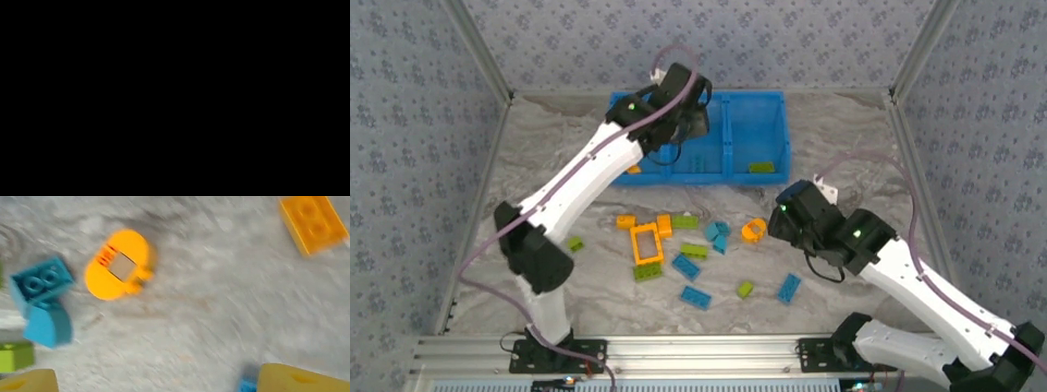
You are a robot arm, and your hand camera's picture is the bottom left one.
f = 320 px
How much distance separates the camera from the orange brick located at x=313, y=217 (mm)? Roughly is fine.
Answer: 236 millimetres
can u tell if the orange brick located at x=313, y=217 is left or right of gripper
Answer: right
